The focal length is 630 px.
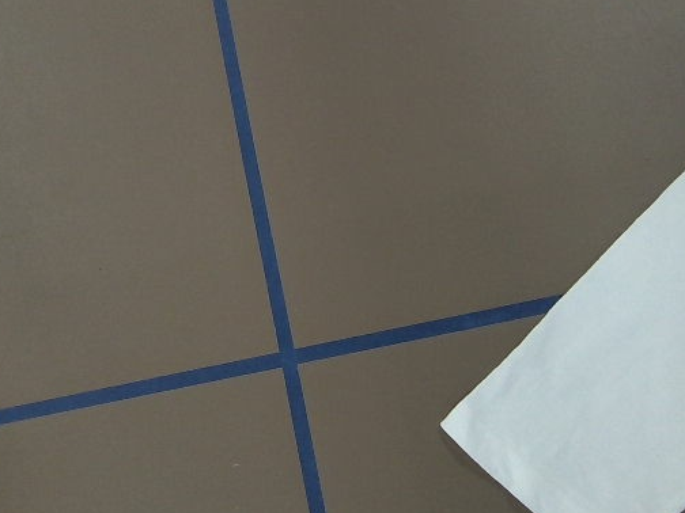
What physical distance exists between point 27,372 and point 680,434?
16.47 inches

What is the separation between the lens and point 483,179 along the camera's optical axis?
42.7cm

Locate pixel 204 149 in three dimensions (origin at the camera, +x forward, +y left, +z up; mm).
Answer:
(437, 96, 75)

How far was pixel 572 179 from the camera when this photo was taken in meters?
0.425

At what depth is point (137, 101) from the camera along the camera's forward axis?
0.445m

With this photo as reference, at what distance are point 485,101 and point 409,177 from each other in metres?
0.074

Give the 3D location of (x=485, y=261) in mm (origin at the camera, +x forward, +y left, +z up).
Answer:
(418, -93, -3)

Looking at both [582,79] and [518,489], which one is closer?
[518,489]

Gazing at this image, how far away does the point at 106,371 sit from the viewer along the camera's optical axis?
414mm

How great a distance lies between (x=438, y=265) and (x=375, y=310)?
0.166ft

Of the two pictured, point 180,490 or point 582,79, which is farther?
point 582,79

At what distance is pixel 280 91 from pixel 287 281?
13.5 centimetres

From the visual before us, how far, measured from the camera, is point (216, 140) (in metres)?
0.438

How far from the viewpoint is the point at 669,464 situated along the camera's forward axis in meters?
0.394

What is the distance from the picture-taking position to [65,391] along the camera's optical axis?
0.412 metres

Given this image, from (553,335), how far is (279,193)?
201mm

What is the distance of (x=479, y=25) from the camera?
1.460 ft

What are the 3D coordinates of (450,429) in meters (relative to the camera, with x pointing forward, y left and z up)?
(0.400, -0.067, -0.108)

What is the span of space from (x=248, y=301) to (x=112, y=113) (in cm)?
16.9

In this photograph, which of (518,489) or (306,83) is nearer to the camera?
(518,489)

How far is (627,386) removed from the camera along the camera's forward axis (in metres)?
0.402
